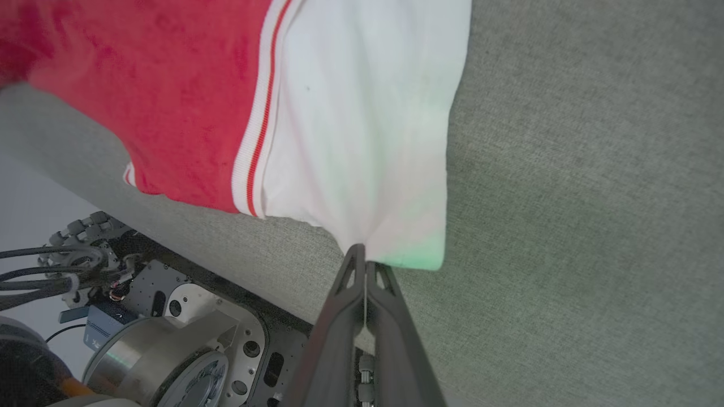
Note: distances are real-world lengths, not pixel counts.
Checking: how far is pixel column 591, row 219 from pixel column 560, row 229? 1.3cm
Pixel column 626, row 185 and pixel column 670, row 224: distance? 2.4cm
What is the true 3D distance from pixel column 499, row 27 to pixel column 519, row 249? 9.4cm
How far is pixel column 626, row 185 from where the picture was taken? 11.0cm
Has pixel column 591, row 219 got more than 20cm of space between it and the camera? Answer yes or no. No
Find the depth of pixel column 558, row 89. 11.1cm
